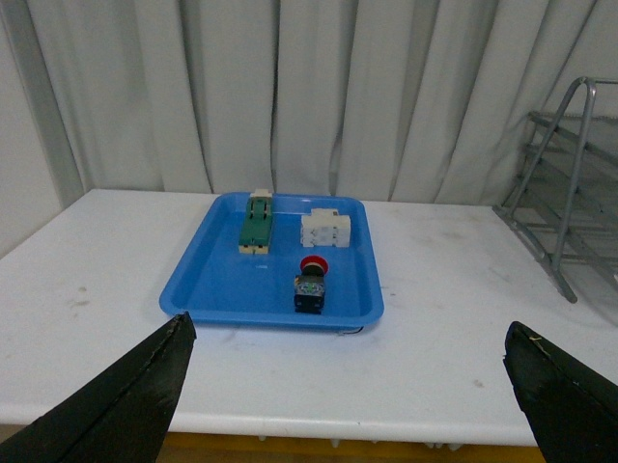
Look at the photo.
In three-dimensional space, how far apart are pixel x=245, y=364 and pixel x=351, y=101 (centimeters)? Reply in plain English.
The distance from pixel x=245, y=364 to pixel x=351, y=101 is 44.0 cm.
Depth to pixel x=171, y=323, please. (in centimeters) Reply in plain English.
In camera coordinates, pixel x=171, y=323 has a depth of 9.1 cm.
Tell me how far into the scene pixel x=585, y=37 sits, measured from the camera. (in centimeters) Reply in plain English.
Along the camera's viewing axis, pixel x=585, y=37 is 57.7 cm out.
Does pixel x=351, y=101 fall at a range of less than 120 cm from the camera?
Yes
